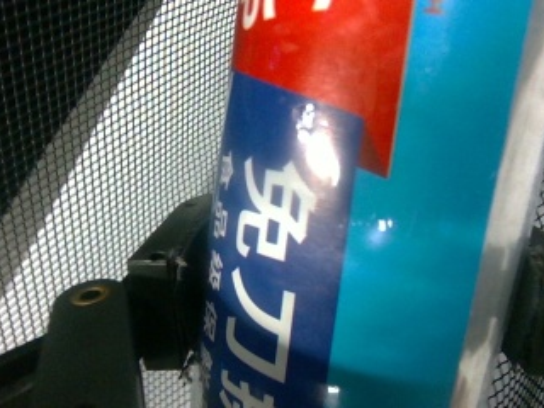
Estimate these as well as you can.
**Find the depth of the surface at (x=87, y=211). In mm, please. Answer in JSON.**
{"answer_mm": 232}

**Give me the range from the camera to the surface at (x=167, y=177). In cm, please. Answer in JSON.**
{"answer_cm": 22}

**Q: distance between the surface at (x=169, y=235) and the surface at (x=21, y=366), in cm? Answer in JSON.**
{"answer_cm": 3}

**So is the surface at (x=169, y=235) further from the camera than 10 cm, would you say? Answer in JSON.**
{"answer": false}

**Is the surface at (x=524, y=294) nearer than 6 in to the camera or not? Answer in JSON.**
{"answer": true}

